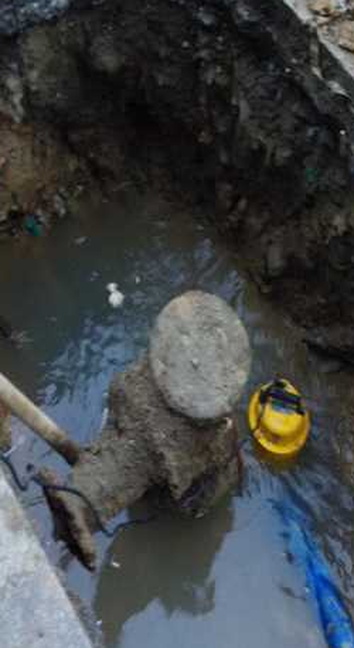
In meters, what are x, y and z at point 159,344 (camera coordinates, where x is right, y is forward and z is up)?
(-0.06, 3.53, -0.07)

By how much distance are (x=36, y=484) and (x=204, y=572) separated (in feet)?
2.56

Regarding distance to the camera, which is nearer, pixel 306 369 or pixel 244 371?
pixel 244 371

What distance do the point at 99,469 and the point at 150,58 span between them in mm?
1968

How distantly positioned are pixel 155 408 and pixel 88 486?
0.38 meters

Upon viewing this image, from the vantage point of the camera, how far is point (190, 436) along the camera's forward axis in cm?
368

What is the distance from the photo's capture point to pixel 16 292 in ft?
15.5

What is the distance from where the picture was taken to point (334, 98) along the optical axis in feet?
12.6

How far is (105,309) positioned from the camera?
472 cm

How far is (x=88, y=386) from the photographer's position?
453 centimetres

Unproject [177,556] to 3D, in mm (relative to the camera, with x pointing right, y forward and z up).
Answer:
(2, 4227, -955)

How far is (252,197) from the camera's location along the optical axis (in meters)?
4.69

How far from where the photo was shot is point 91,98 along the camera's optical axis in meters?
4.72

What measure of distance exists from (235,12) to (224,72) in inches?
14.4

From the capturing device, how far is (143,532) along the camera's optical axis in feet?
13.9

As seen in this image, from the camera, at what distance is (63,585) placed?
10.1ft

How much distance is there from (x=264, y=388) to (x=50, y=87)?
5.45ft

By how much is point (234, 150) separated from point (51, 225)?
0.98 m

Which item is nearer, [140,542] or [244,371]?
[244,371]

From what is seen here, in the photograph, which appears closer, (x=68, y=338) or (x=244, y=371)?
(x=244, y=371)

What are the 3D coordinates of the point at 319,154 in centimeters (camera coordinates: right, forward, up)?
(59, 418, 71)
